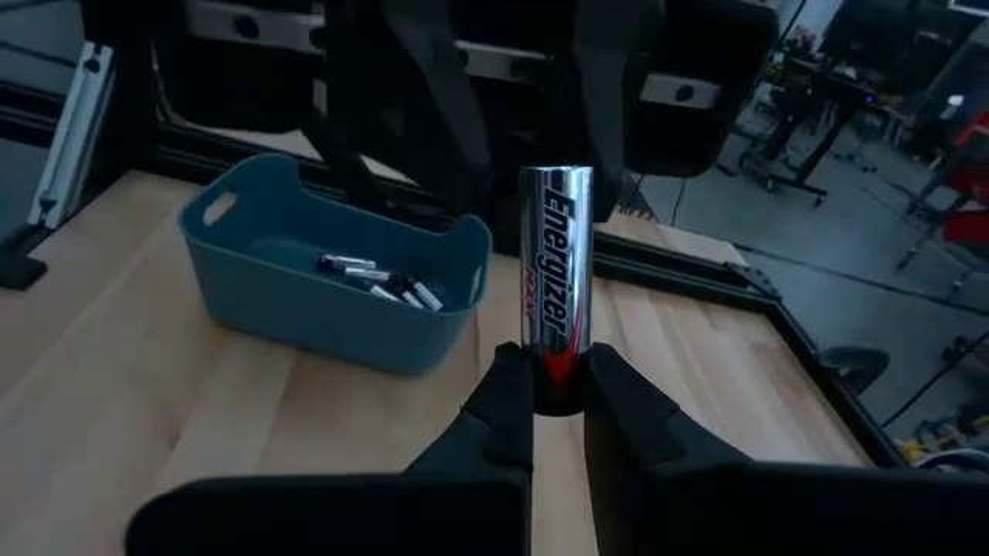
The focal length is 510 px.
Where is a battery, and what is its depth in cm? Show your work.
Position in the image: (553, 186)
Edge pixels: (556, 167), (556, 414)
Size in pixels = 414 − 167 = 247 px
Physical size ≈ 4.7 cm
Depth = focal length × physical size / size in pixels = 510 × 4.7 / 247 = 9.7 cm
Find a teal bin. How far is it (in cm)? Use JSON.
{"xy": [272, 300], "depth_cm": 32.9}
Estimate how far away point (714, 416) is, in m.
0.450
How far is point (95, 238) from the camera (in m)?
0.383
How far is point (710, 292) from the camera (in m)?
0.608
